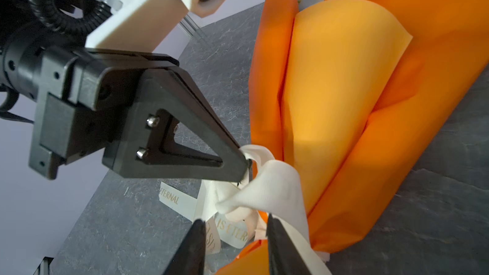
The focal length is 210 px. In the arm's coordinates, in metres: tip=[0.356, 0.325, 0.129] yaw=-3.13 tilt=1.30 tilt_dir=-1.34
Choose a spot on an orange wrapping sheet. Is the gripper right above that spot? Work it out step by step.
Orange wrapping sheet: pixel (455, 6)
Going straight down, the gripper lands at: (327, 267)
Offset right in the picture ≈ 0.149 m
Offset up in the picture ≈ 0.116 m
Picture right, in the arm's axes = (cos(yaw), sin(yaw)) = (cos(-3.13), sin(-3.13)) = (-1.000, -0.012)
Picture up, in the arm's axes = (-sin(yaw), cos(yaw)) = (0.012, -1.000)
Move = offset right * picture right + offset up * picture up = 0.149 * (-1.000, -0.012) + 0.116 * (0.012, -1.000) = (-0.148, -0.118) m
Goal = tip + move = (0.356, 0.325) + (-0.148, -0.118) = (0.208, 0.207) m
Length of the move = sqrt((-0.148)^2 + (-0.118)^2) = 0.189 m
Lined up (within 0.02 m)? 0.189 >= 0.02, so no
